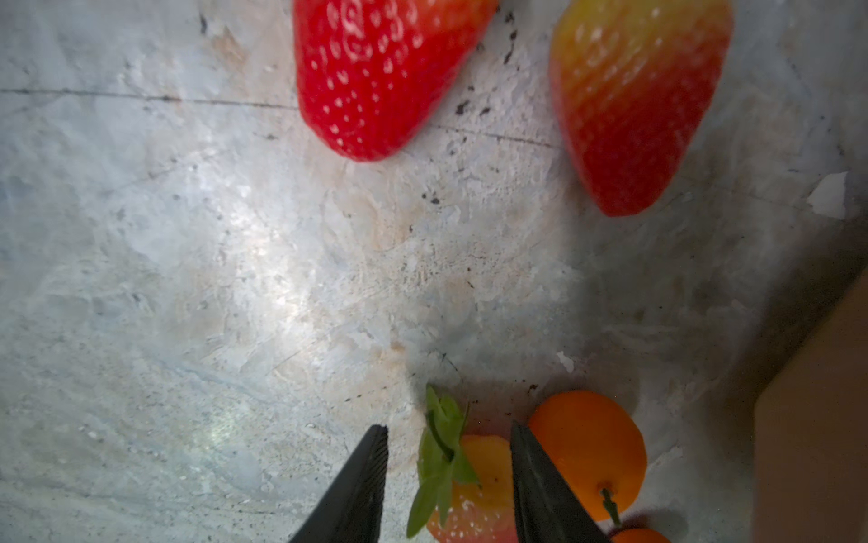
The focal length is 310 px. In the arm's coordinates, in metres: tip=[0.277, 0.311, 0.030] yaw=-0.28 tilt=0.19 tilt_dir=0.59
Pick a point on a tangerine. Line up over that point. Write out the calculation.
Tangerine: at (586, 431)
Spot straight below the gripper: (440, 421)
Offset right in the picture ≈ 0.050 m
Offset up in the picture ≈ -0.005 m
Picture right, in the arm's axes = (cos(yaw), sin(yaw)) = (cos(-0.28), sin(-0.28)) = (0.961, -0.276)
Picture up, in the arm's axes = (-sin(yaw), cos(yaw)) = (0.276, 0.961)
Move = offset right * picture right + offset up * picture up = 0.050 * (0.961, -0.276) + (-0.005) * (0.276, 0.961) = (0.047, -0.019) m
New position = tip + move = (0.277, 0.311) + (0.047, -0.019) = (0.324, 0.292) m
Length of the move = sqrt(0.047^2 + (-0.019)^2) = 0.051 m
Lined up already (within 0.02 m)? 0.051 >= 0.02, so no
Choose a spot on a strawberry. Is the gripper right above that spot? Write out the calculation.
Strawberry: at (637, 53)
Spot straight below the gripper: (440, 421)
Offset right in the picture ≈ 0.040 m
Offset up in the picture ≈ 0.097 m
Picture right, in the arm's axes = (cos(yaw), sin(yaw)) = (cos(-0.28), sin(-0.28)) = (0.961, -0.276)
Picture up, in the arm's axes = (-sin(yaw), cos(yaw)) = (0.276, 0.961)
Move = offset right * picture right + offset up * picture up = 0.040 * (0.961, -0.276) + 0.097 * (0.276, 0.961) = (0.065, 0.082) m
New position = tip + move = (0.277, 0.311) + (0.065, 0.082) = (0.342, 0.393) m
Length of the move = sqrt(0.065^2 + 0.082^2) = 0.105 m
Lined up (within 0.02 m)? 0.105 >= 0.02, so no
